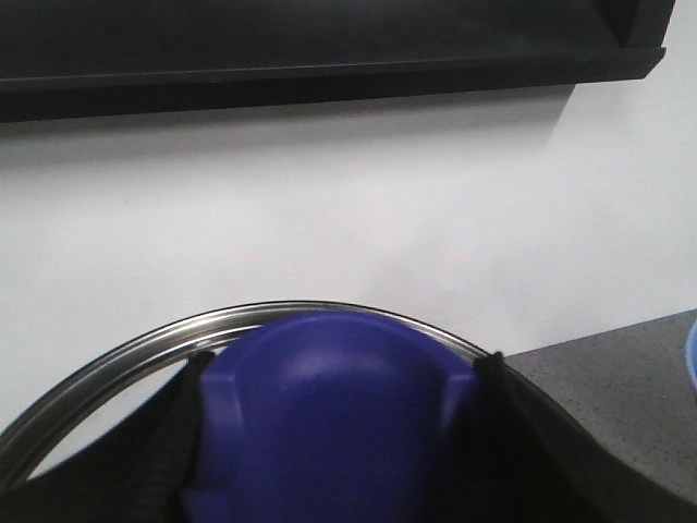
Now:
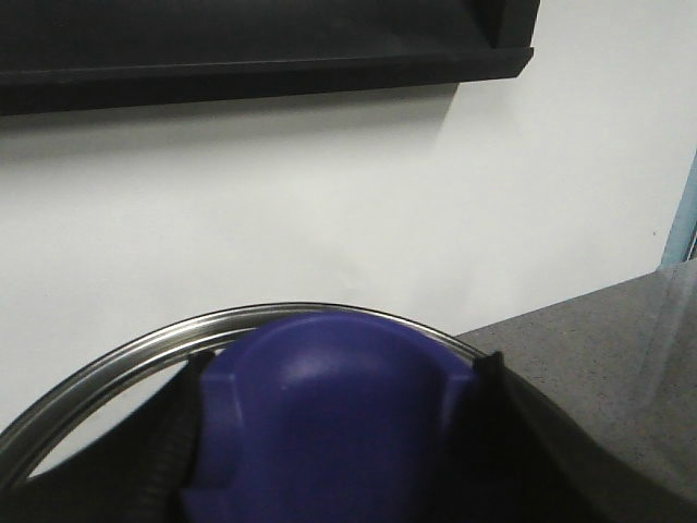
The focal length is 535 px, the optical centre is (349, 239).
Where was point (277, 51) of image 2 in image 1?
[405, 53]
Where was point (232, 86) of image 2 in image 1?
[361, 87]
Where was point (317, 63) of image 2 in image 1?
[444, 64]
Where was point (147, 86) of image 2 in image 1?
[285, 87]
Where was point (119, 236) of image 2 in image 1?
[239, 229]
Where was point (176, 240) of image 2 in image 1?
[289, 235]
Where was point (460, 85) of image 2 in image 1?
[576, 86]
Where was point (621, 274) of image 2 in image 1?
out of view
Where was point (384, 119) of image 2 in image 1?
[496, 120]
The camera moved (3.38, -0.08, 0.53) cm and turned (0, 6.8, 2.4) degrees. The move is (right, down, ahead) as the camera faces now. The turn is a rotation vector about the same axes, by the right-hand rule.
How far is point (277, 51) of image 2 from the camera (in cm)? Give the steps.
Match in image 1: (405, 53)
Lens distortion: small
Without the rotation = (405, 53) rotated by (0, -6.8, -2.4) degrees = (334, 53)
Disparity in x = 334 - 277 = 57 px
Pixels from centre = 334 - 349 = -15 px
Depth = (focal length · move right - pixels from centre · move ahead) / disparity = (535 · 3.38 - (-15) · 0.53) / 57 = (1808.3 - (-7.95)) / 57 = 1816.25 / 57 = 31.9 cm
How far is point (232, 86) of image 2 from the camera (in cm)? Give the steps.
Match in image 1: (361, 87)
Lens distortion: small
Without the rotation = (361, 87) rotated by (0, -6.8, -2.4) degrees = (291, 87)
Disparity in x = 291 - 232 = 59 px
Pixels from centre = 291 - 349 = -58 px
Depth = (focal length · move right - pixels from centre · move ahead) / disparity = (535 · 3.38 - (-58) · 0.53) / 59 = (1808.3 - (-30.74)) / 59 = 1839.04 / 59 = 31.2 cm
